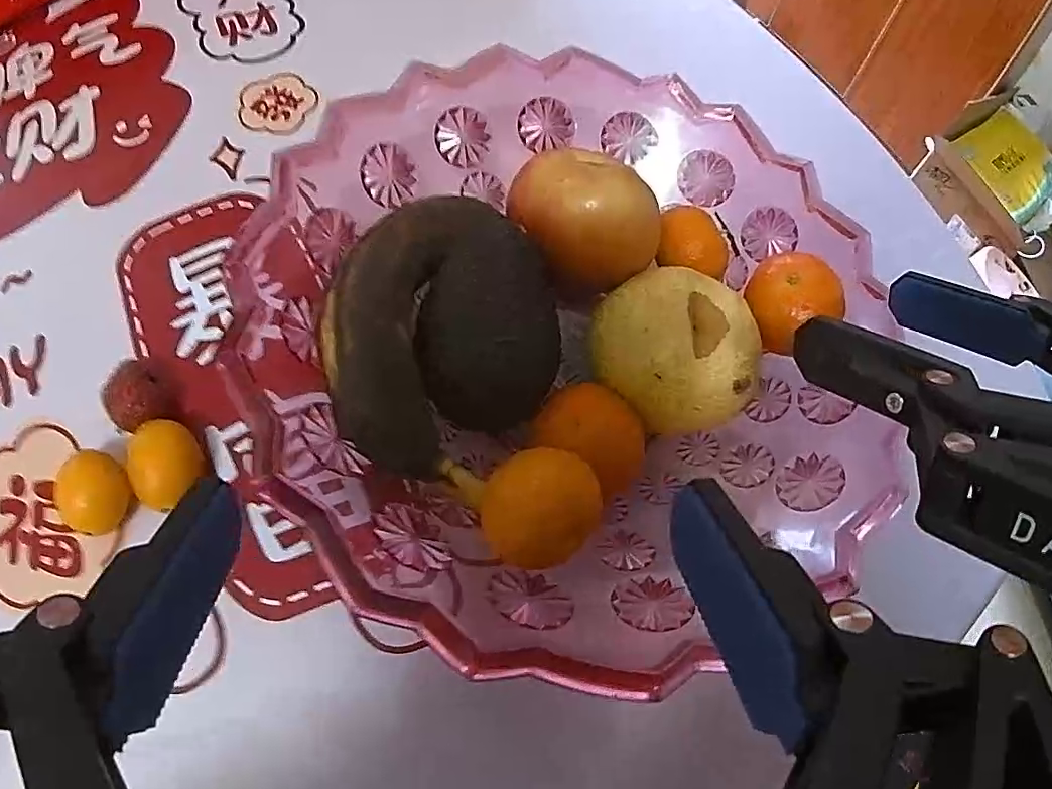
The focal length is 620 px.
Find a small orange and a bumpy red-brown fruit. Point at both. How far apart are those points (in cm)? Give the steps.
Small orange: at (588, 418), depth ≈ 21.3 cm
Bumpy red-brown fruit: at (135, 395), depth ≈ 23.1 cm
Difference in the image plane ≈ 17.8 cm
Depth difference = 23.1 - 21.3 = 1.8 cm
Distance = sqrt(difference in the image plane^2 + depth difference^2) = sqrt(17.8^2 + 1.8^2) = 17.9 cm
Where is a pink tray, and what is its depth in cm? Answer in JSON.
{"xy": [812, 468], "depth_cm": 21.2}
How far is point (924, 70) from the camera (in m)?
1.19
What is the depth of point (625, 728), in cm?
19.9
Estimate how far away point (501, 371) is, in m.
0.22
